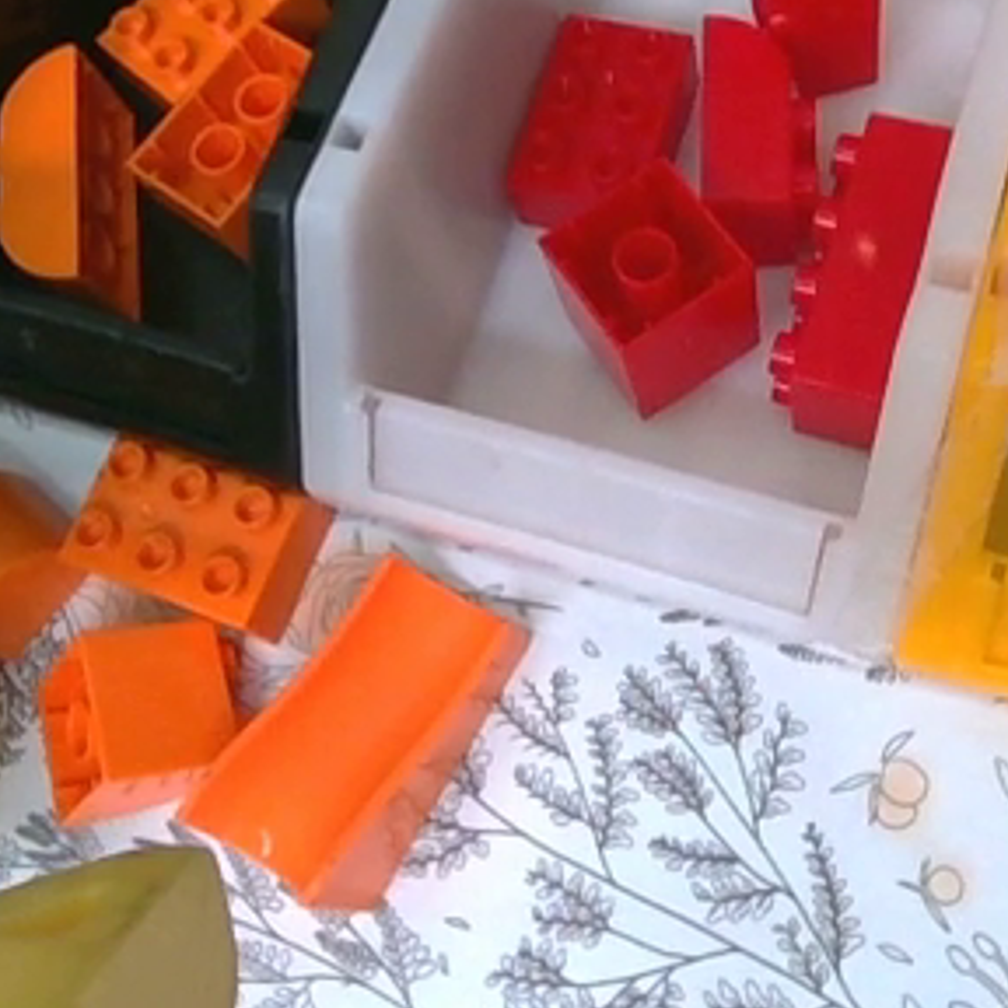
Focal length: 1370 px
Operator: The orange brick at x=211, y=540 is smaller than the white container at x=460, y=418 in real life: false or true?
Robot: true
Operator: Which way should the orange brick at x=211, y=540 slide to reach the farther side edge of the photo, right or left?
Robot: right
